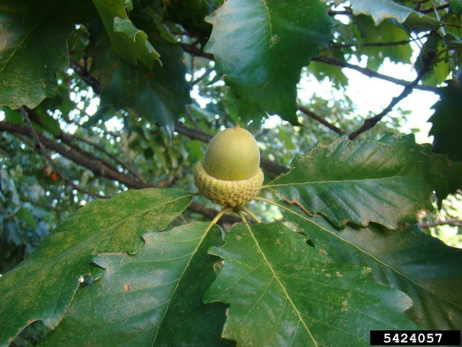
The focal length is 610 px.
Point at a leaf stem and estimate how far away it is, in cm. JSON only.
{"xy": [273, 203], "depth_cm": 20.7}
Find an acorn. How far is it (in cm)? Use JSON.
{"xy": [230, 168], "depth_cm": 20.0}
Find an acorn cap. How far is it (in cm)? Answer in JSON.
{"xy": [227, 187], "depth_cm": 20.1}
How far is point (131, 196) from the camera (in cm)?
19.8
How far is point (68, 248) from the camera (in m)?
0.183
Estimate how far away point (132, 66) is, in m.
0.249
